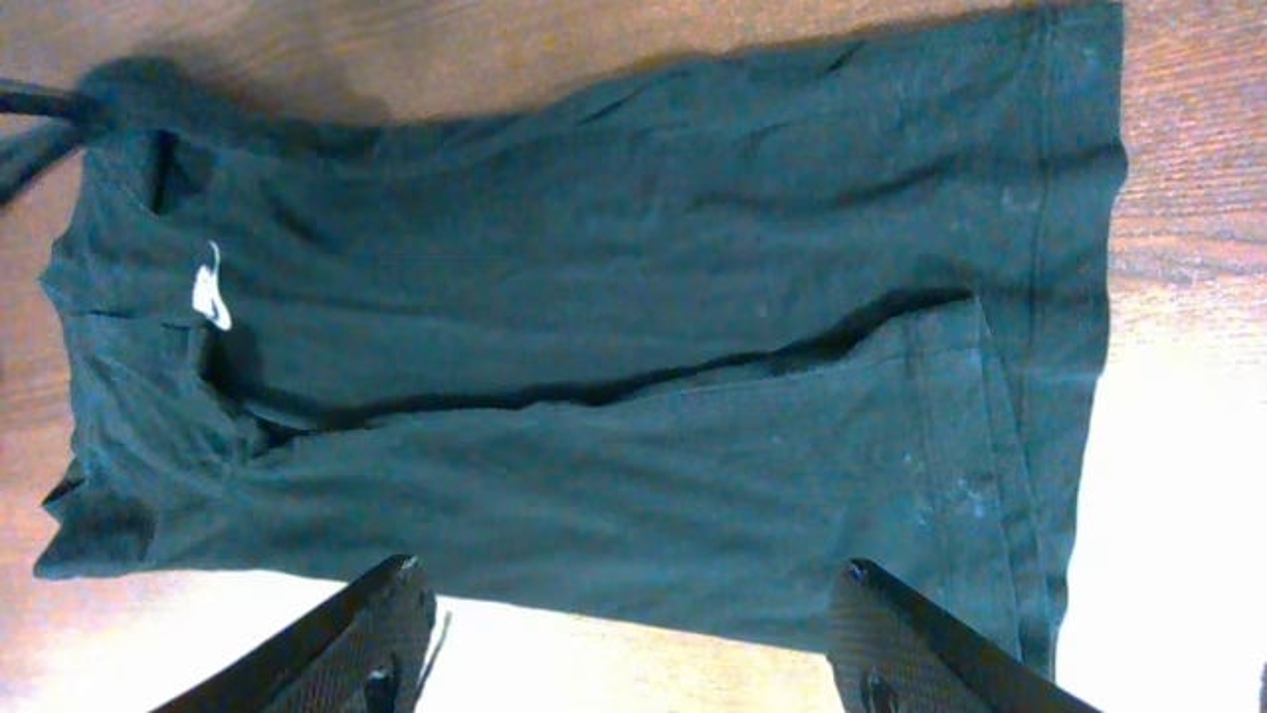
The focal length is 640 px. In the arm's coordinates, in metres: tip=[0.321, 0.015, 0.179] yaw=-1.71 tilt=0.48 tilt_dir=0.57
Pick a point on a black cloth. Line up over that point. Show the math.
Black cloth: at (658, 353)
Where the gripper would land: (773, 408)
Error right in the picture ≈ -0.052 m
Error up in the picture ≈ 0.022 m
Picture right, in the arm's axes = (cos(yaw), sin(yaw)) = (cos(-1.71), sin(-1.71)) = (-0.139, -0.990)
Picture up, in the arm's axes = (-sin(yaw), cos(yaw)) = (0.990, -0.139)
Move = error right × picture right + error up × picture up = -0.052 × (-0.139, -0.990) + 0.022 × (0.990, -0.139) = (0.029, 0.048) m
New position = tip + move = (0.321, 0.015) + (0.029, 0.048) = (0.350, 0.063) m
Length of the move = √(0.029² + 0.048²) = 0.056 m
Lined up before the move (within 0.02 m)? 0.056 ≥ 0.02, so no
